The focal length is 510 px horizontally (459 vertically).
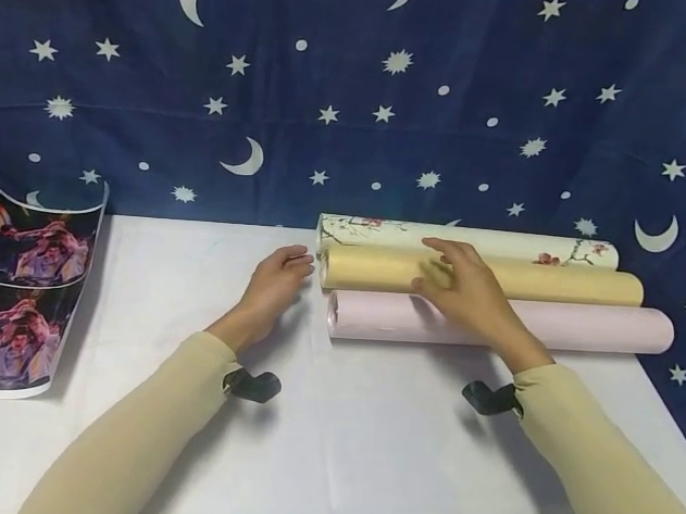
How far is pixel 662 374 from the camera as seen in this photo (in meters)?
0.75

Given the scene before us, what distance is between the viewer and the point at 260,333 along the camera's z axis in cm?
51.9

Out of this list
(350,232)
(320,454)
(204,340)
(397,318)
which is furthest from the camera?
(350,232)

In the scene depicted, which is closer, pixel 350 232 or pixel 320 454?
pixel 320 454

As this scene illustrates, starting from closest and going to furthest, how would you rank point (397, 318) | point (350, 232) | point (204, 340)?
point (204, 340), point (397, 318), point (350, 232)

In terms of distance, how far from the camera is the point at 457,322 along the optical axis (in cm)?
57.4

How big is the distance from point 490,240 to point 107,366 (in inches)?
22.30

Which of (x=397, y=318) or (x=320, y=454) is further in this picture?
(x=397, y=318)

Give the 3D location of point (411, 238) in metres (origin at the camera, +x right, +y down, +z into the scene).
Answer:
(0.092, -0.029, 0.719)

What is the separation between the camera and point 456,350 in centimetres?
66.5

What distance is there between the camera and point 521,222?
0.84 meters

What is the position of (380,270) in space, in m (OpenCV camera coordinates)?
(0.047, 0.019, 0.672)

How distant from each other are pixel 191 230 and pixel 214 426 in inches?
12.92

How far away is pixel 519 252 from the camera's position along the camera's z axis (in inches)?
30.96

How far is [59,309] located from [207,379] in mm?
244

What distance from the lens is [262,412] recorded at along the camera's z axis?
1.852ft

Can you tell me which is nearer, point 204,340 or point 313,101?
point 204,340

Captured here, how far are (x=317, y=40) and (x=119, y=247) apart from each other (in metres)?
0.40

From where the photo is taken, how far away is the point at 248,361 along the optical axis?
0.61m

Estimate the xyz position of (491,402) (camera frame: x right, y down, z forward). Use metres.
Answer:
(0.147, 0.162, 0.549)

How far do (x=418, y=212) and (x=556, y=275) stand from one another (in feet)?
0.69

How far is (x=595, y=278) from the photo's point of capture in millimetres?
761

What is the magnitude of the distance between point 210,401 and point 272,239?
35.4 cm
